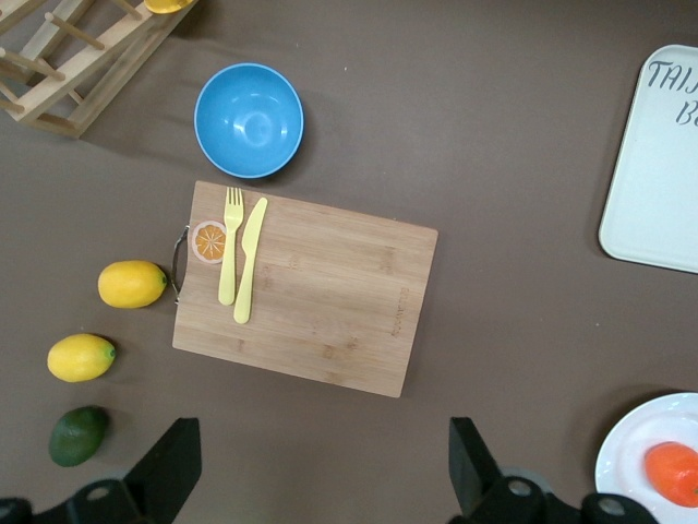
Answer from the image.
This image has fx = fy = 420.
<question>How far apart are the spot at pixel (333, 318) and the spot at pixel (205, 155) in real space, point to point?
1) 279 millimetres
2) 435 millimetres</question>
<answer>1)</answer>
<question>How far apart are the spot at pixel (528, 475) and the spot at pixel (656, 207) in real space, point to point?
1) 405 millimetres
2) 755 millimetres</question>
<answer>1)</answer>
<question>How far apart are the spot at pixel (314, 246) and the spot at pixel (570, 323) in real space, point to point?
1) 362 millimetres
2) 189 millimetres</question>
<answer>1)</answer>
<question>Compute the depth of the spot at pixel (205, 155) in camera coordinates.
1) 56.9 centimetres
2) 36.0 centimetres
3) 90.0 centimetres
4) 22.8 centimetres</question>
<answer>1)</answer>
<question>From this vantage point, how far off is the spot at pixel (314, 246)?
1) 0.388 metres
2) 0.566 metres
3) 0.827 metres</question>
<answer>2)</answer>
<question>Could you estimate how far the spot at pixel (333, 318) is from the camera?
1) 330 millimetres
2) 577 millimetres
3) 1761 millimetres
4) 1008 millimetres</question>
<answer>2)</answer>
